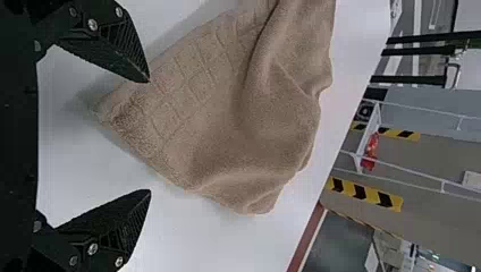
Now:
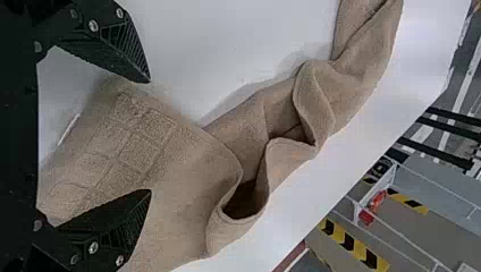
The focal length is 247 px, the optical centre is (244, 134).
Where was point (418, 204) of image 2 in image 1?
[409, 133]
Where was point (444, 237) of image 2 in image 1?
[442, 155]
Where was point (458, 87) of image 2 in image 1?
[412, 9]
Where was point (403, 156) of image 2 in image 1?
[382, 93]
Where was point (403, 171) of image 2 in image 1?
[387, 107]
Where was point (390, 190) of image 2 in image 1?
[381, 129]
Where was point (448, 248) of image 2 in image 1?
[449, 163]
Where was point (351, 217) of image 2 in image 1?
[354, 168]
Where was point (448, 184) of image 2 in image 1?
[431, 104]
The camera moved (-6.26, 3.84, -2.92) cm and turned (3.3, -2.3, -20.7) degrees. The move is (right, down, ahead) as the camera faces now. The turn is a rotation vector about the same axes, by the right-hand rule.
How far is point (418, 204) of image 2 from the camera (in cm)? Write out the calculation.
Match in image 1: (409, 133)
Lens distortion: small
Without the rotation = (409, 133) rotated by (-3.3, 2.3, 20.7) degrees = (412, 209)
Shift in x = 412 - 418 = -6 px, too small to triangulate
Estimated depth ≈ 208.1 cm
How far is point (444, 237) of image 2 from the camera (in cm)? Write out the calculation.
Match in image 1: (442, 155)
Lens distortion: small
Without the rotation = (442, 155) rotated by (-3.3, 2.3, 20.7) degrees = (438, 244)
Shift in y = 244 - 237 = 7 px, too small to triangulate
Estimated depth ≈ 184.7 cm
